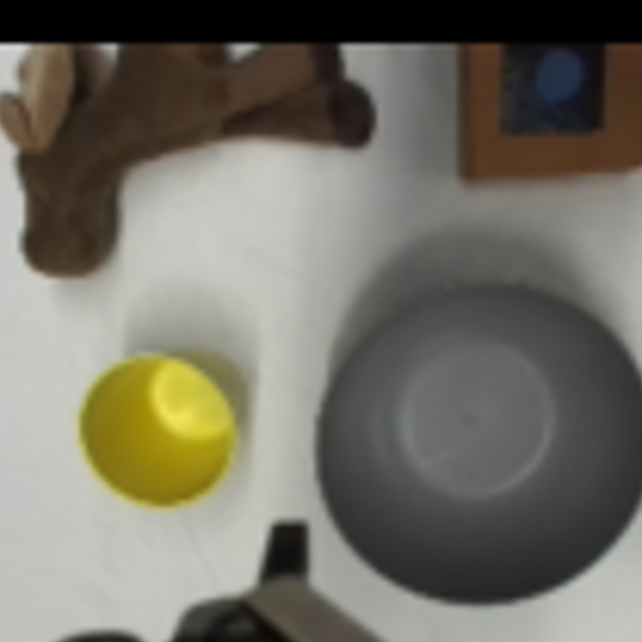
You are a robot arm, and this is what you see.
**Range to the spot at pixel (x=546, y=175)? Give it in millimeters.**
388 millimeters

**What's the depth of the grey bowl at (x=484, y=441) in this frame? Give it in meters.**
0.439 meters

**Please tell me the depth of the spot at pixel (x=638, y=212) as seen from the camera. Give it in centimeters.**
41.9 centimeters

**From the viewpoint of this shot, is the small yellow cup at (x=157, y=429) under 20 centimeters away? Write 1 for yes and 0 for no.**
0

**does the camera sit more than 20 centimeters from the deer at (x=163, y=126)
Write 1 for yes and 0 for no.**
1

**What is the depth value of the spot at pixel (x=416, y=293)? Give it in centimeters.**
43.5 centimeters

